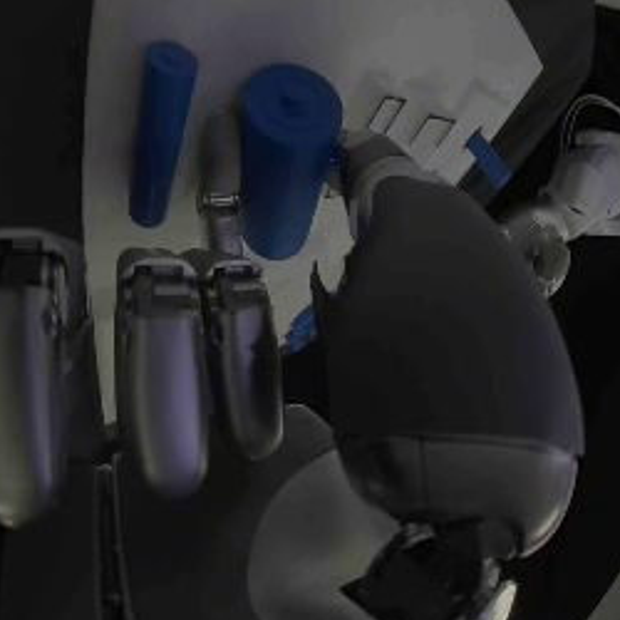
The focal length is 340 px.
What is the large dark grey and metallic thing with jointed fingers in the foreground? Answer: A robotic hand
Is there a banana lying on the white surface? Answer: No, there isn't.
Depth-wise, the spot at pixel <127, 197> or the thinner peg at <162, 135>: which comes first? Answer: the thinner peg at <162, 135>
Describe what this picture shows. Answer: A dark robotic hand grips a thick blue cylinder over a white surface, with a thinner blue cylinder beside it and another robotic hand at the right.
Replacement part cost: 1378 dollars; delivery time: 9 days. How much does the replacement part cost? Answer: The replacement part costs 1378 dollars.
